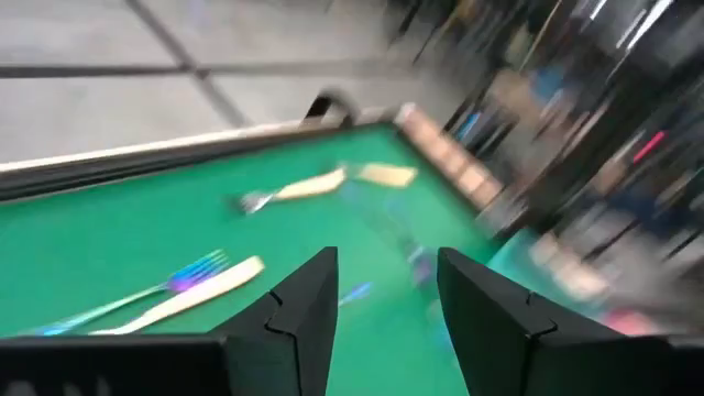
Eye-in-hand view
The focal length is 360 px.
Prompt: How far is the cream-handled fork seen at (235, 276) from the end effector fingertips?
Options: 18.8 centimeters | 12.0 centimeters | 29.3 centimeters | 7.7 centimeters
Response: 29.3 centimeters

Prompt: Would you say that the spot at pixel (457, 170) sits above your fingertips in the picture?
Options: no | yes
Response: yes

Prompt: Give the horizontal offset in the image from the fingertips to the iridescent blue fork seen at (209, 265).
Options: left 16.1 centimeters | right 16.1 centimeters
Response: left 16.1 centimeters

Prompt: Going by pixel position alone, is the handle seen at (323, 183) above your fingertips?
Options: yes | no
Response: yes

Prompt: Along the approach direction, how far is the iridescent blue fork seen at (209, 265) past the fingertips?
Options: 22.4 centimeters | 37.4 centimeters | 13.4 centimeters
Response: 22.4 centimeters

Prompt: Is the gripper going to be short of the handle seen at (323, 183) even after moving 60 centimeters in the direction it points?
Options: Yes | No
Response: No

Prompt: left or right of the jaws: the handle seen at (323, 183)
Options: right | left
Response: left

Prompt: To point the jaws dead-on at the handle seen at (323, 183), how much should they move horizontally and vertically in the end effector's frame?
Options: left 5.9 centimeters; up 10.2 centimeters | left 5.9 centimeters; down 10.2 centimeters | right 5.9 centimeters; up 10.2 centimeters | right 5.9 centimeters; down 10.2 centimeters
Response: left 5.9 centimeters; down 10.2 centimeters

